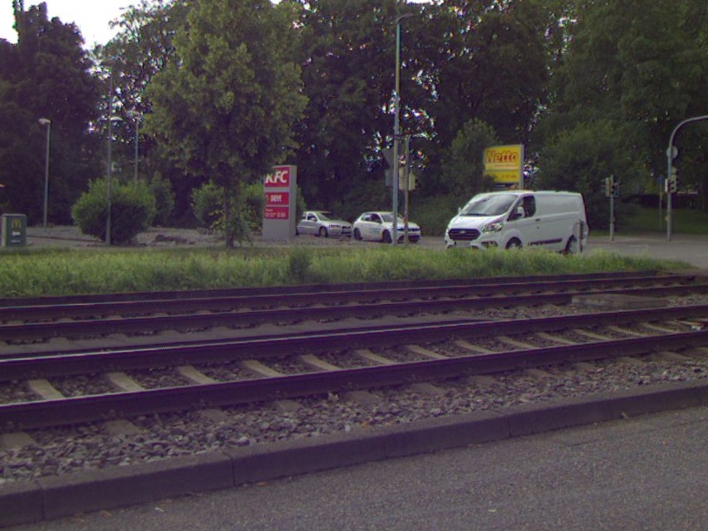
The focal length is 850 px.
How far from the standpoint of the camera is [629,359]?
26.7ft

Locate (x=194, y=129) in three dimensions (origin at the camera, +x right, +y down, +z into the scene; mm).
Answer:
(-4832, -3962, 25300)

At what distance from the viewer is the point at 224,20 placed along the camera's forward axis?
25.3 m

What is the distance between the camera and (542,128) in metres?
56.9

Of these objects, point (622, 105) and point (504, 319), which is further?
point (622, 105)

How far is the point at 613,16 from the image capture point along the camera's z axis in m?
53.5

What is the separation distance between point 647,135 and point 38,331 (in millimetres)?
49720

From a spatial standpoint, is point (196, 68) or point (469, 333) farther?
point (196, 68)

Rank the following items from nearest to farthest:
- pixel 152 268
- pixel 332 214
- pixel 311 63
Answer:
1. pixel 152 268
2. pixel 332 214
3. pixel 311 63

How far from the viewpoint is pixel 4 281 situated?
10906 mm

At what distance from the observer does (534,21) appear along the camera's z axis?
246 feet

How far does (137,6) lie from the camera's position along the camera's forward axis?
68.6 meters

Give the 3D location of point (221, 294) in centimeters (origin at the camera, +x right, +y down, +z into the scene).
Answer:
(-187, 39, 1189)

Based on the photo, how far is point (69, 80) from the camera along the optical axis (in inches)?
1929

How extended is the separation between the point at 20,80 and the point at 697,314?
4519 centimetres

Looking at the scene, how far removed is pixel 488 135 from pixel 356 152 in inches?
393

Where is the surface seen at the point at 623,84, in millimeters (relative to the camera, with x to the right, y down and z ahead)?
(16201, -10704, 54013)

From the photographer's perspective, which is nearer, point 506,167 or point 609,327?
point 609,327

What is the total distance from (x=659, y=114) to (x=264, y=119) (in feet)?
125

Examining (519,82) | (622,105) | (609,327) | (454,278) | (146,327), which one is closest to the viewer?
(146,327)

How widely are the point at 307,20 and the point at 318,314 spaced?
51.1m

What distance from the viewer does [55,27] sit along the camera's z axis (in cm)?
5090

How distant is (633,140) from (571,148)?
17.2 feet
